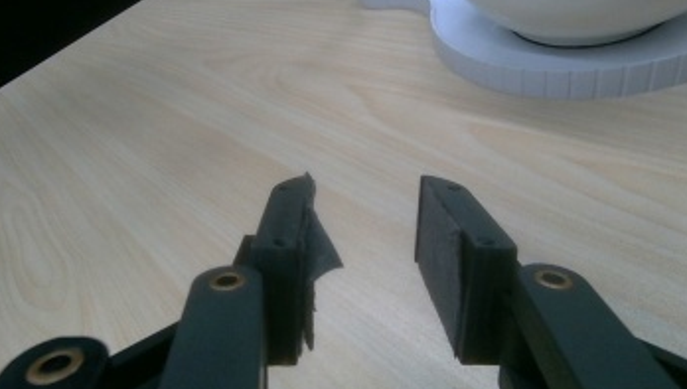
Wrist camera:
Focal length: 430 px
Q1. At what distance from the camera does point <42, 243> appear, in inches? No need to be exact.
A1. 10 inches

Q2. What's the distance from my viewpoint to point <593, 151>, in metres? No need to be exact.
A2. 0.18 metres

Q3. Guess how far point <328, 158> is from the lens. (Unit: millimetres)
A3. 223 millimetres

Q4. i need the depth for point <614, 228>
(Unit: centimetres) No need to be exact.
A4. 15 centimetres

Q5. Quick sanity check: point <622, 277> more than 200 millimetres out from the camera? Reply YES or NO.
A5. NO

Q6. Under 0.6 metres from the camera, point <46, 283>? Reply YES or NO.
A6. YES

